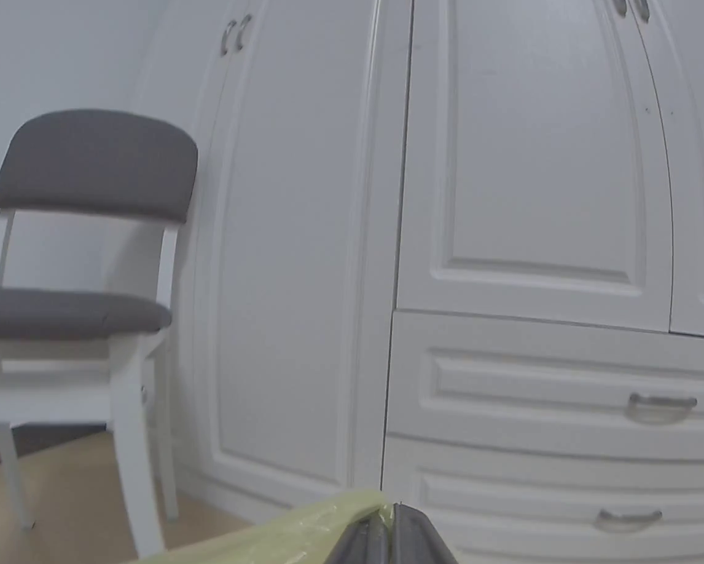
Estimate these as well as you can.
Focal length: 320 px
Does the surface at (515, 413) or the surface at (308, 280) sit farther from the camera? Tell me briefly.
The surface at (308, 280), by depth.
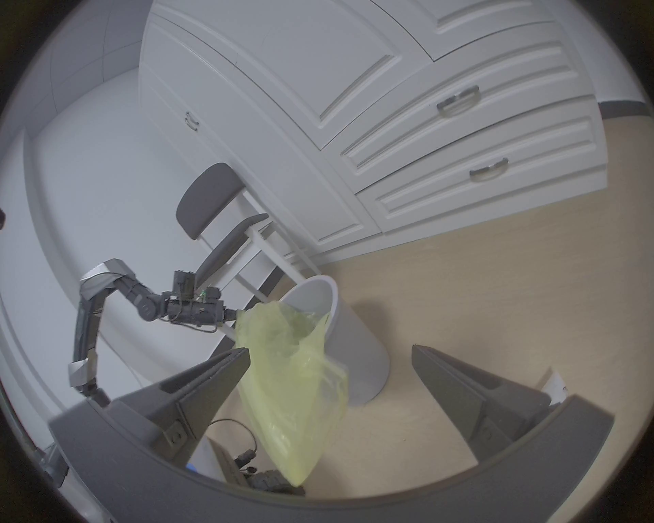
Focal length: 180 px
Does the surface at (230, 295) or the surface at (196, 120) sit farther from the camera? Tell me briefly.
The surface at (230, 295), by depth.
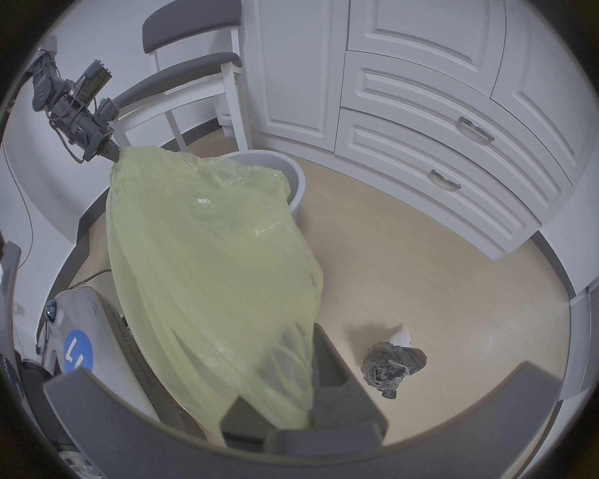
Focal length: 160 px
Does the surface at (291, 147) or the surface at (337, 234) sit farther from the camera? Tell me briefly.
The surface at (291, 147), by depth.
